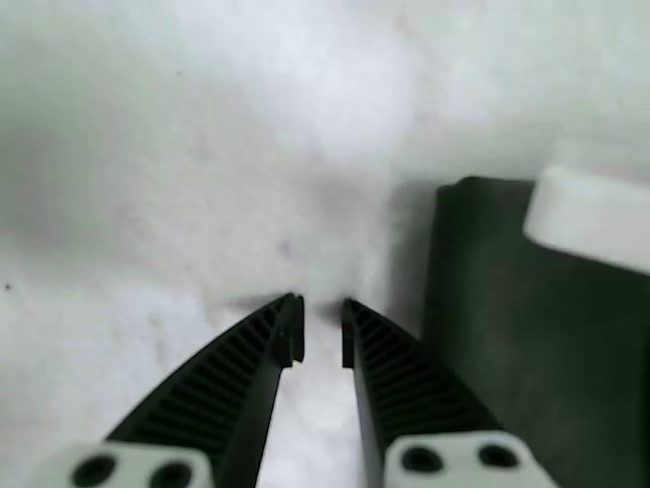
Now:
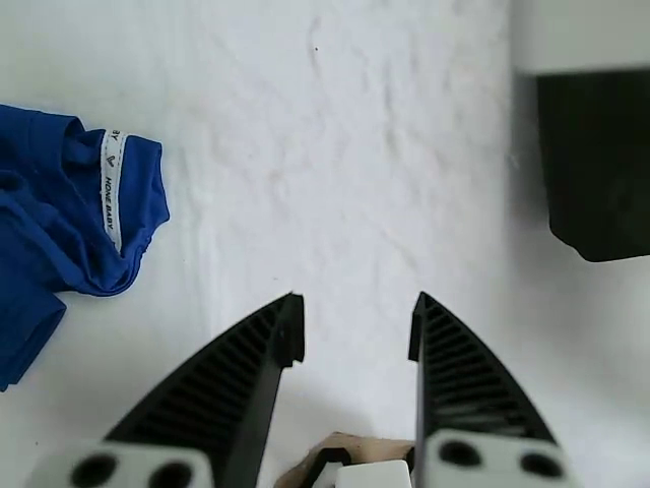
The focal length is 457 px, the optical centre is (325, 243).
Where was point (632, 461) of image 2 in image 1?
out of view
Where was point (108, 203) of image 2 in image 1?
out of view
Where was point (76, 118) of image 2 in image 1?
out of view
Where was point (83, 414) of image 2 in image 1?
out of view
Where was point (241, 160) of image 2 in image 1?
out of view
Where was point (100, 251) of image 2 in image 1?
out of view
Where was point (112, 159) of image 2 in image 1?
out of view
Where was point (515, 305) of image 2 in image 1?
out of view
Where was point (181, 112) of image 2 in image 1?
out of view
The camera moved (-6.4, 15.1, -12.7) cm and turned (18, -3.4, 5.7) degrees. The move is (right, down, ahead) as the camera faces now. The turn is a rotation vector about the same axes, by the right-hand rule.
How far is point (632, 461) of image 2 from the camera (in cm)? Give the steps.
In image 1: out of view, so can't triangulate
Depth ≈ 27.9 cm
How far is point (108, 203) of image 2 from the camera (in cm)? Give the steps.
In image 1: out of view, so can't triangulate
Depth ≈ 24.2 cm
